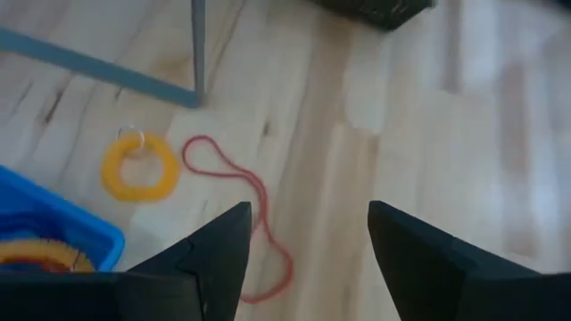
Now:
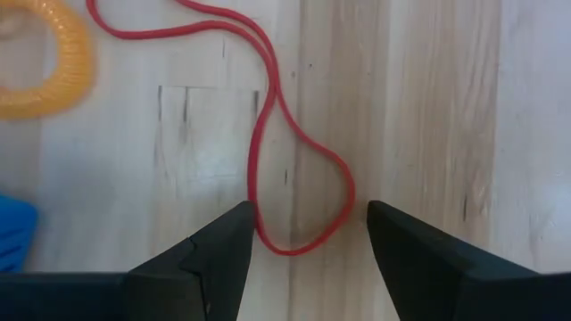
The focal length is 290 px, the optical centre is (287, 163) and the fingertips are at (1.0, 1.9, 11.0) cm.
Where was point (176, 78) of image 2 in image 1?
[215, 198]
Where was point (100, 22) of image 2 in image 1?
[185, 162]
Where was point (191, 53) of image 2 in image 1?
[226, 187]
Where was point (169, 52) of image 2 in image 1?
[216, 184]
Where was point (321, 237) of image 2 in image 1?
[272, 295]
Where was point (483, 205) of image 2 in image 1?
[354, 293]
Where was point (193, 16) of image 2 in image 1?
[230, 168]
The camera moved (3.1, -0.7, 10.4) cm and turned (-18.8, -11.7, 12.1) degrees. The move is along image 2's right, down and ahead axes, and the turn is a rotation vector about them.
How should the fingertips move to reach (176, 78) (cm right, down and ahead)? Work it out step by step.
Match in image 1: (215, 198)
Lens distortion: small
With the camera's turn undone = (215, 198) rotated by (18.8, 11.7, -12.1) degrees = (274, 111)
Shift in x = 274 - 176 = 98 px
Pixels from centre = 274 - 287 = -13 px
Depth = (focal length * move right - pixels from centre * move ahead) / shift = (290 * 3.1 - (-13) * 10.4) / 98 = (899 - (-135.2)) / 98 = 1034.2 / 98 = 10.6 cm
Right of the camera = (x - centre x) * depth / focal length = (176 - 287) * 10.6 / 290 = -4.1 cm
Down from the camera = (y - centre y) * depth / focal length = (78 - 163) * 10.6 / 290 = -3.1 cm
From the fingertips = (right, down, depth) - fingertips = (-4.1, -3.1, 10.6) - (1.0, 1.9, 11.0) = (-5.1, -5.0, -0.4) cm
Between the fingers? no
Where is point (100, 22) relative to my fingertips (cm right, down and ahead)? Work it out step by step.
Match in image 1: (185, 162)
Lens distortion: small
With the camera's turn undone = (185, 162) rotated by (18.8, 11.7, -12.1) degrees = (237, 82)
Shift in x = 237 - 100 = 137 px
Pixels from centre = 237 - 287 = -50 px
Depth = (focal length * move right - pixels from centre * move ahead) / shift = (290 * 3.1 - (-50) * 10.4) / 137 = (899 - (-520)) / 137 = 1419 / 137 = 10.4 cm
Right of the camera = (x - centre x) * depth / focal length = (100 - 287) * 10.4 / 290 = -6.7 cm
Down from the camera = (y - centre y) * depth / focal length = (22 - 163) * 10.4 / 290 = -5.1 cm
From the fingertips = (right, down, depth) - fingertips = (-6.7, -5.1, 10.4) - (1.0, 1.9, 11.0) = (-7.7, -7.0, -0.6) cm
Between the fingers? no
